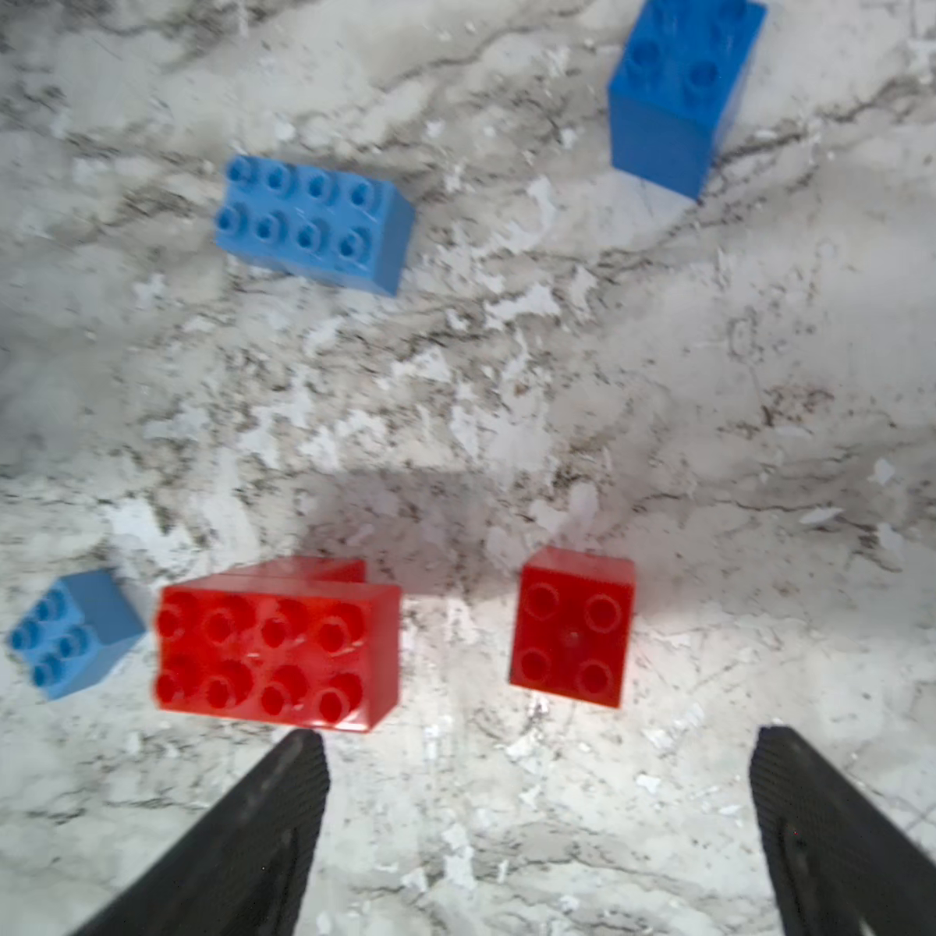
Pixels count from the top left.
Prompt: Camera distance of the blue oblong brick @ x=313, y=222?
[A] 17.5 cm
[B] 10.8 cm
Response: A

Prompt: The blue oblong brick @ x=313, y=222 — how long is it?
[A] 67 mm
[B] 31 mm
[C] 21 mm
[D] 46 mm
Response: A

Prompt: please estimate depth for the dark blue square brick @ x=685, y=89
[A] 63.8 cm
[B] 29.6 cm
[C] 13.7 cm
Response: C

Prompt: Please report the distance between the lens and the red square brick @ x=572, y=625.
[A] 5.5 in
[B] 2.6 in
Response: A

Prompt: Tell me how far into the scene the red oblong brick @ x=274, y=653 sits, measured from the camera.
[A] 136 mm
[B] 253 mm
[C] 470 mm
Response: A

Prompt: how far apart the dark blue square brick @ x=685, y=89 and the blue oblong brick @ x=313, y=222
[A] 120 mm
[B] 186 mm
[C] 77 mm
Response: A

